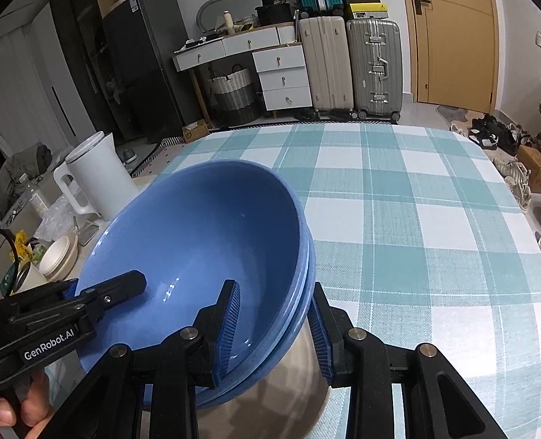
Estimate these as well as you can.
How far apart, point to point, are point 335,75 and point 163,162 in millimeters? Answer: About 1575 mm apart.
In this picture, how far from the camera is point 335,75 in millimeters? Answer: Estimated at 1519 mm.
distance from camera to point 163,162 in millimeters? Answer: Close to 1909 mm.
What is the distance between the camera and point 345,424 in millimeters? Answer: The depth is 140 mm.
Of point 363,246 and point 421,315, which has the smaller depth? Answer: Point 421,315 is closest.
